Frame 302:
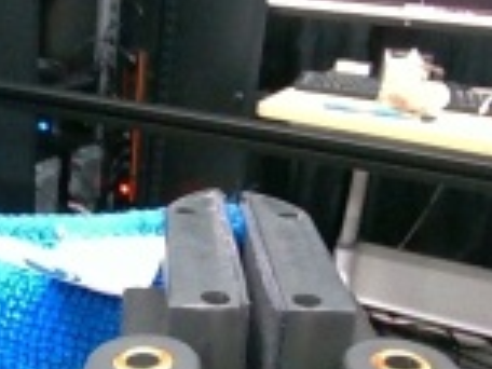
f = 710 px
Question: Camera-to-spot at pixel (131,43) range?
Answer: ~1.975 metres

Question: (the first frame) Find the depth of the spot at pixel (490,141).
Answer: ~1.070 metres

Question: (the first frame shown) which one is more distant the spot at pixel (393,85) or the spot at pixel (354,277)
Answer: The spot at pixel (354,277)

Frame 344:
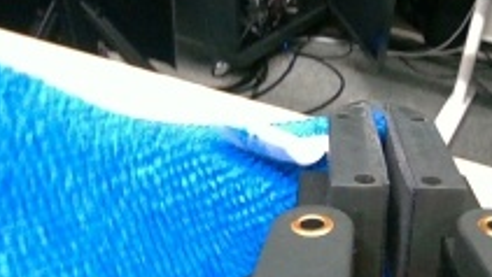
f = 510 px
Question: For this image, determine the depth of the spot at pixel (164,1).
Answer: ~1.439 metres

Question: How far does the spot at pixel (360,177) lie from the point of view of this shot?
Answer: ~0.081 metres

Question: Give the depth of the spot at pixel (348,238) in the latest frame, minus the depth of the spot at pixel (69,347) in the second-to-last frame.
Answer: -0.048 metres

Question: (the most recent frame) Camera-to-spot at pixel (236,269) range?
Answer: ~0.122 metres

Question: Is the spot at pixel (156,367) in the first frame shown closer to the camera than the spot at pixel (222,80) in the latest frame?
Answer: Yes

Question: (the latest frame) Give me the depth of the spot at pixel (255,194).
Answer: ~0.124 metres

